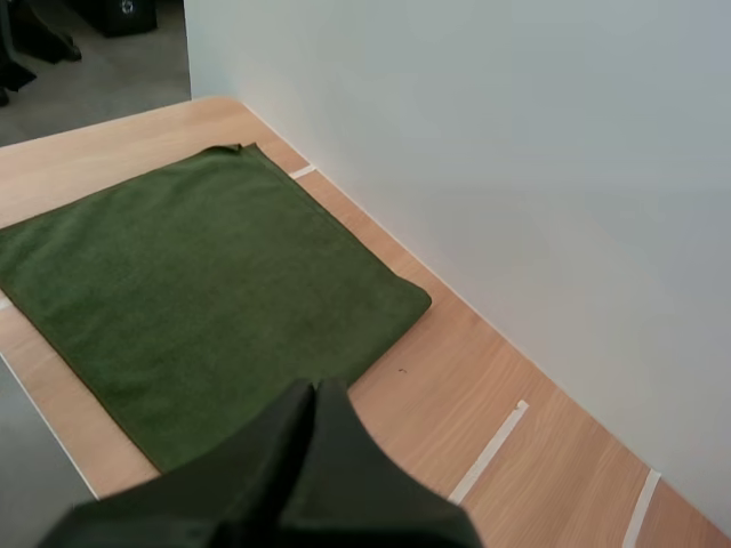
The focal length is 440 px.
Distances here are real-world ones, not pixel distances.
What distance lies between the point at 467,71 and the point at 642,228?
0.227 m

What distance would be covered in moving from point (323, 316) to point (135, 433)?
0.731 ft

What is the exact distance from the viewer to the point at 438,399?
0.503m

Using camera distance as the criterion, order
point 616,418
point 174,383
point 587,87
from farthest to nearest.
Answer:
1. point 616,418
2. point 174,383
3. point 587,87

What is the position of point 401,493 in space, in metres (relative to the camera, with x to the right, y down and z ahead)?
(0.004, 0.029, 0.059)

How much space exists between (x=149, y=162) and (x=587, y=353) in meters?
0.610

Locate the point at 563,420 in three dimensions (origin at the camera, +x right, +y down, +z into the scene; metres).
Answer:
(0.233, 0.173, 0.532)

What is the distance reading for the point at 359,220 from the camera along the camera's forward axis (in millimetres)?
641

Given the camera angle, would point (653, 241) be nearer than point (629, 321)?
Yes

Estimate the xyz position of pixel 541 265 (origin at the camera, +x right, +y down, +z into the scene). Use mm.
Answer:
(192, -14, 496)

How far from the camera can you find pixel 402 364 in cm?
51.6

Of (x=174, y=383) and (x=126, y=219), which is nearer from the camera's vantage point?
(x=174, y=383)

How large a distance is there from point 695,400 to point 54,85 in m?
2.153

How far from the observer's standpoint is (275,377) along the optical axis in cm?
46.2

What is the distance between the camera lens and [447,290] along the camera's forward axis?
0.607m

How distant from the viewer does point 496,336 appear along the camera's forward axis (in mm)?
583

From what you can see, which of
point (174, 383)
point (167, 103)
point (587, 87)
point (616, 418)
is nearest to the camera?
point (587, 87)

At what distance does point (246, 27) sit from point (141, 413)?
21.49 inches

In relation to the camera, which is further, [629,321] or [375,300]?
[375,300]

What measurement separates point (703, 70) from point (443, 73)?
228mm

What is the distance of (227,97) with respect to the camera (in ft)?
2.395

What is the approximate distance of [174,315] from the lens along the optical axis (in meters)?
0.470

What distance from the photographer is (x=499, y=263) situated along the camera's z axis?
0.536 metres
